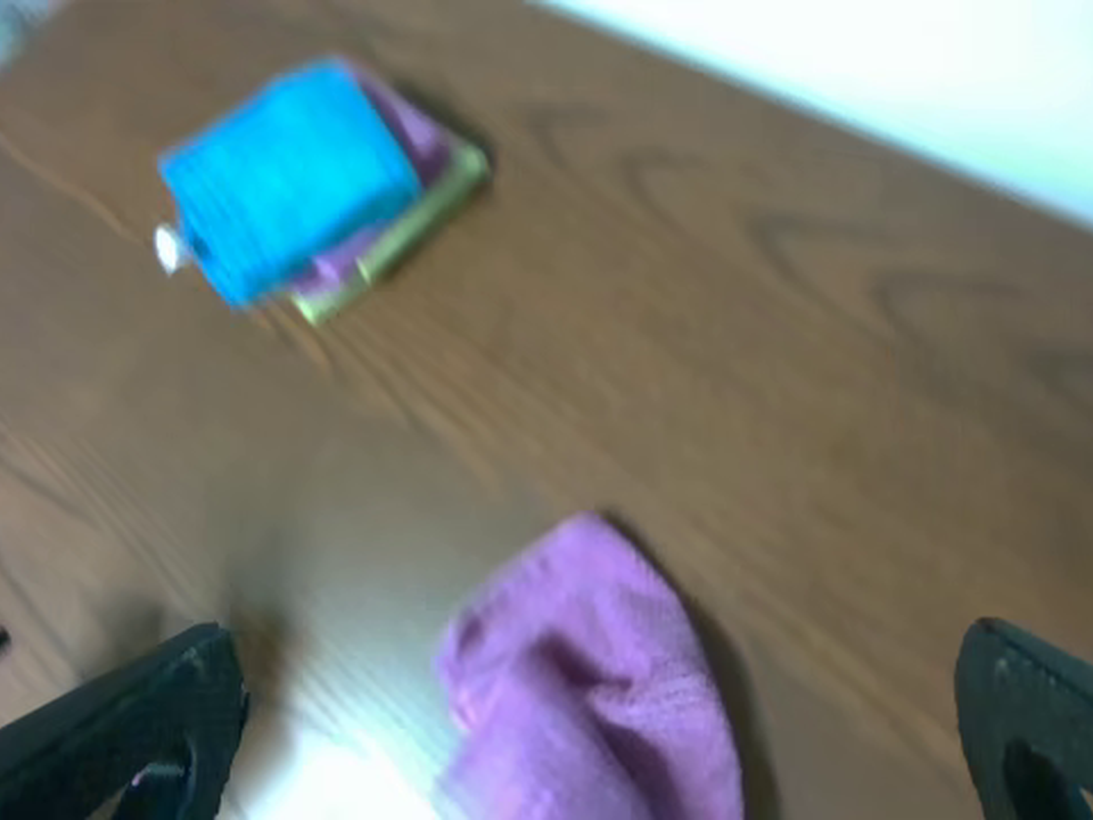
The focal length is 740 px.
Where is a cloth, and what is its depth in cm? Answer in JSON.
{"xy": [572, 661], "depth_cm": 43.6}
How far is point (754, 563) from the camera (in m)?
0.44
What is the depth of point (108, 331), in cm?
57.6
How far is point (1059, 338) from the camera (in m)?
0.46
